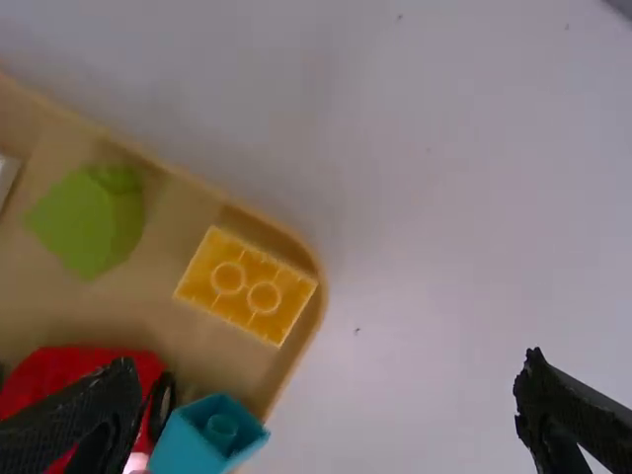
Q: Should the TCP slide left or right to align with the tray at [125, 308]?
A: To line up with the tray at [125, 308], the gripper must shift left.
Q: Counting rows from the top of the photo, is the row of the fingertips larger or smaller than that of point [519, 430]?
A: The row number is smaller for the fingertips.
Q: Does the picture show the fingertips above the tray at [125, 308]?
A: No.
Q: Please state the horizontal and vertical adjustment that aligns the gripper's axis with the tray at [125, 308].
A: The alignment correction needed for the tray at [125, 308] in the tool frame is 91 mm to the left and 31 mm down.
